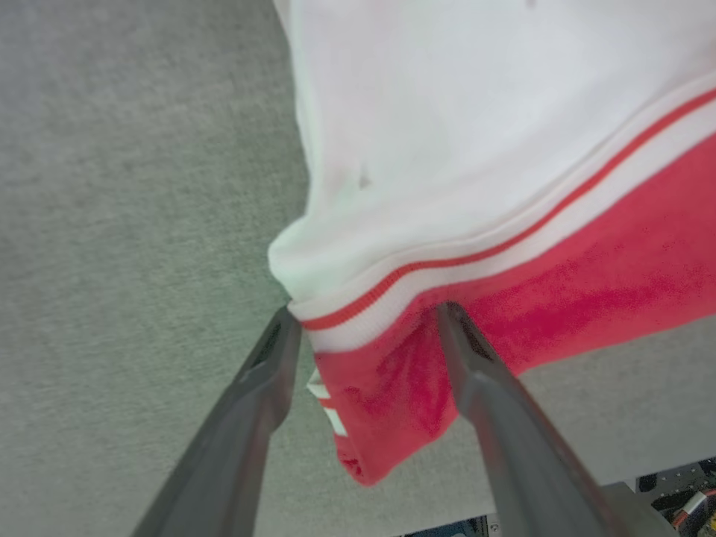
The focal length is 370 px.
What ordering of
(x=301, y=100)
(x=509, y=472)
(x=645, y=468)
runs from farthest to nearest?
(x=645, y=468)
(x=301, y=100)
(x=509, y=472)

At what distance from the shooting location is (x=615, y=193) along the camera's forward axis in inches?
3.57

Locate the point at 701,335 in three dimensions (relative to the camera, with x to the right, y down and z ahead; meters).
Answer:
(0.117, 0.023, 0.116)

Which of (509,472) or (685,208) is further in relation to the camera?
(685,208)

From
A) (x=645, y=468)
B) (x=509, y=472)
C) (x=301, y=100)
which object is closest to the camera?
(x=509, y=472)

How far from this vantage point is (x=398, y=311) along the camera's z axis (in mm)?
101

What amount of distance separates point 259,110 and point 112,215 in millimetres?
48

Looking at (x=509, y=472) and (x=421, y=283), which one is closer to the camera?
(x=509, y=472)

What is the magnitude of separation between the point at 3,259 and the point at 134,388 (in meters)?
0.051

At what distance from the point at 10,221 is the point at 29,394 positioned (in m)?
0.057

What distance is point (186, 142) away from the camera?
0.298 feet

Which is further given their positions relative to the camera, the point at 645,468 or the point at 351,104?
the point at 645,468

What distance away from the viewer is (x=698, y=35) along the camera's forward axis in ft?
0.257

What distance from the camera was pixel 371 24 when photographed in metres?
0.080

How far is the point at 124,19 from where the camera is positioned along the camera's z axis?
83 mm

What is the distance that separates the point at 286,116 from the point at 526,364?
99mm

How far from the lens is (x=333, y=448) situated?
131 mm

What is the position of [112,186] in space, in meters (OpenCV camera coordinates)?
(-0.063, -0.021, 0.094)

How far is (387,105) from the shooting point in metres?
0.084

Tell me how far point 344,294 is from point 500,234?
1.74 inches

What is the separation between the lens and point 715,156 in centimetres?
8.8

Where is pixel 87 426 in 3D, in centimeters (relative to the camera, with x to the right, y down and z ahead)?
(-8.9, 5.2, 12.2)

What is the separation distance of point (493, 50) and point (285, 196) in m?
0.061
